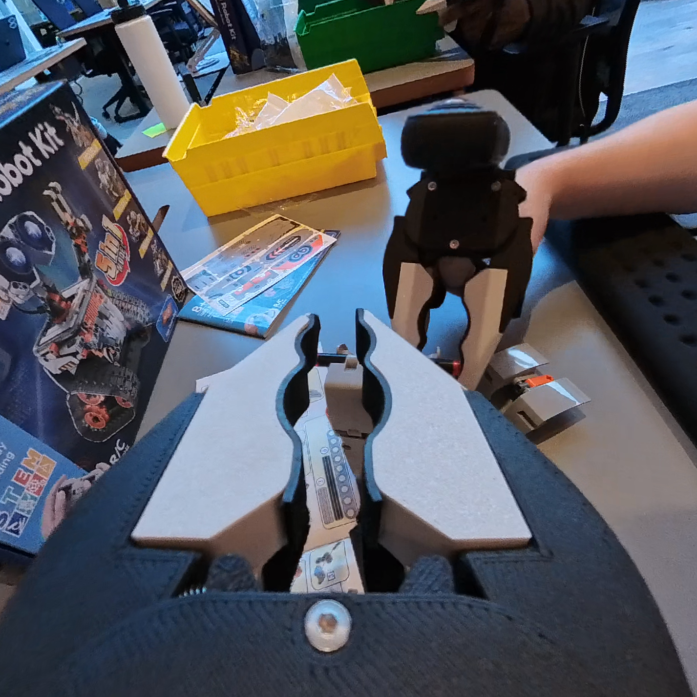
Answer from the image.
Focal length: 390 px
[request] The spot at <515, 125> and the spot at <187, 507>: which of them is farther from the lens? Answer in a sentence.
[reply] The more distant is the spot at <515, 125>.
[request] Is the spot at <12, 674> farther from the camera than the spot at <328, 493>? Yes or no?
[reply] no
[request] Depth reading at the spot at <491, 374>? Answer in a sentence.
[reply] That's 30.2 cm.
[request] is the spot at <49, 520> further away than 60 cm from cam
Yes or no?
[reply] no
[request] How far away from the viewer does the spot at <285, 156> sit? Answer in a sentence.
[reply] It's 53.6 cm away.
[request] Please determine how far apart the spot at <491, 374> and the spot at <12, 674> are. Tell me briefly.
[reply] Best guess: 29.6 cm.
